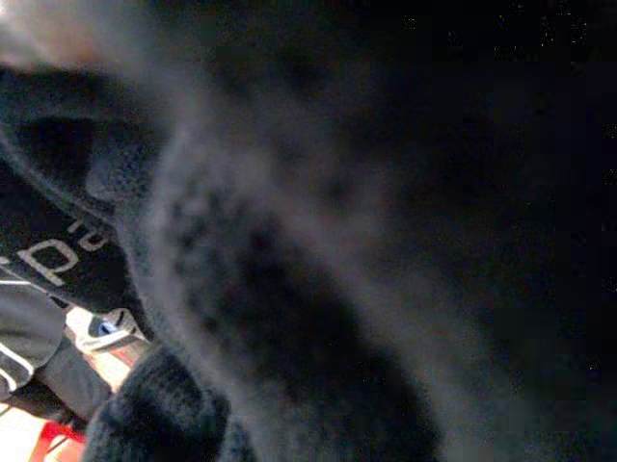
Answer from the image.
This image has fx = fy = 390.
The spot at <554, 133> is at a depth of 6.4 cm.
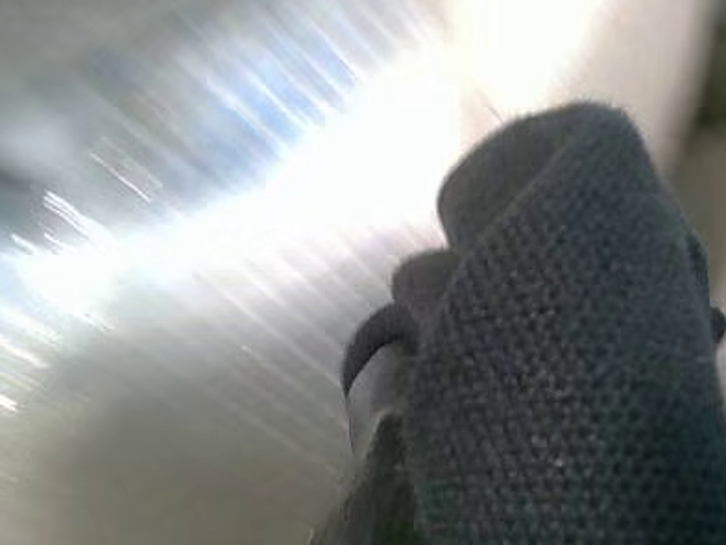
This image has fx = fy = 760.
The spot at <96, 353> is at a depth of 24.0 cm.
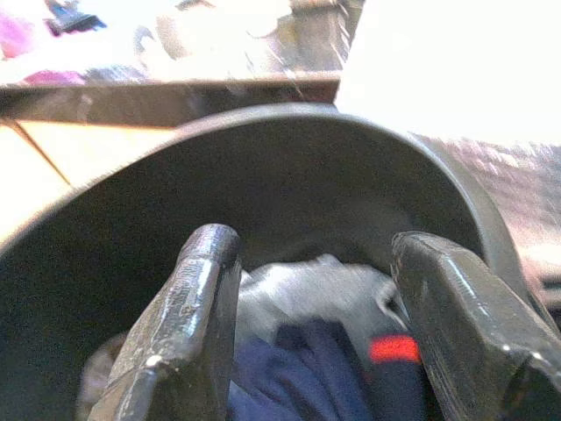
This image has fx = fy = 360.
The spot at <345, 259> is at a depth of 32.1 cm.
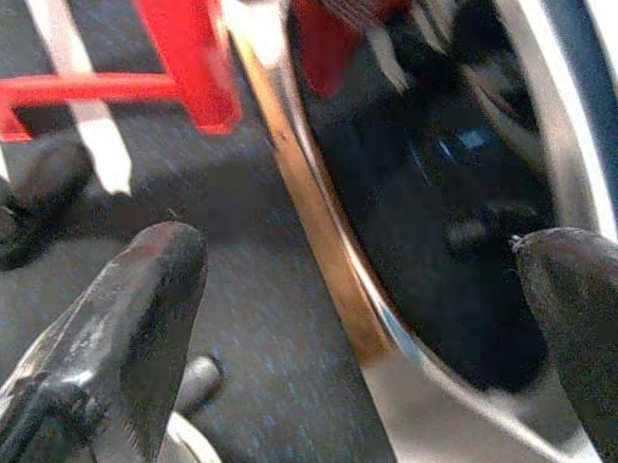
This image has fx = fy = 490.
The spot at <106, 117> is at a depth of 66.9 cm.
